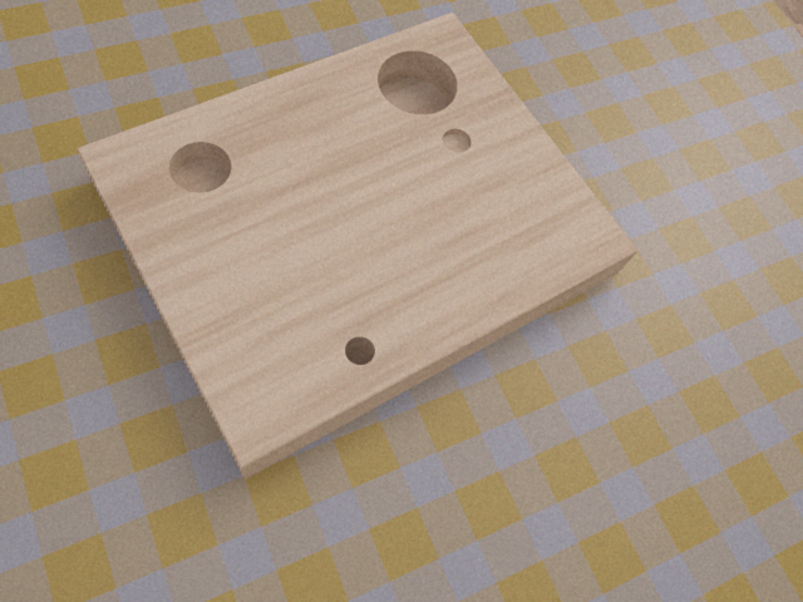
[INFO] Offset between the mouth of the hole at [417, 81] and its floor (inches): 0.6
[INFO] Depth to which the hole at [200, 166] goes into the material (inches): 0.4
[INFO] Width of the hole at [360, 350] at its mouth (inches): 0.4
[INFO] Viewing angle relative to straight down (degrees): 25
